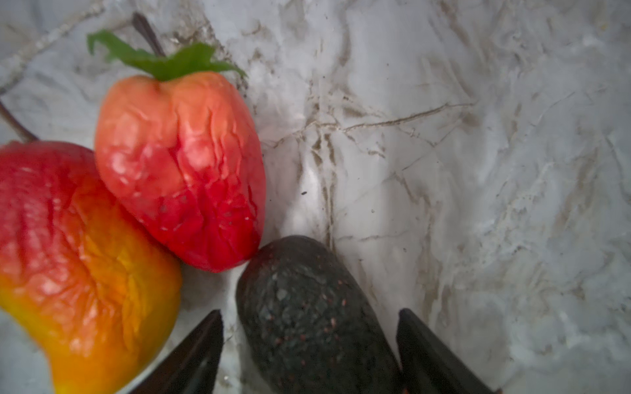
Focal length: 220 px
**Question:** Depth of the strawberry @ (x=184, y=163) from the viewer? (Unit: cm)
**Answer:** 6.7cm

**Question:** What's the spatial distance between the red-orange-yellow fruit @ (x=75, y=255) and the marble table @ (x=478, y=171)? (Unit: cm)
**Answer:** 19.4cm

**Question:** In this picture, how far from the camera is the dark oval fruit @ (x=307, y=307)? (Unit: cm)
**Answer:** 7.1cm

**Question:** Which object lies further away from the lens, the marble table @ (x=478, y=171) or the red-orange-yellow fruit @ (x=75, y=255)?
**Answer:** The marble table

**Question:** Looking at this photo, what's the depth of pixel (x=406, y=231)? (Unit: cm)
**Answer:** 12.9cm

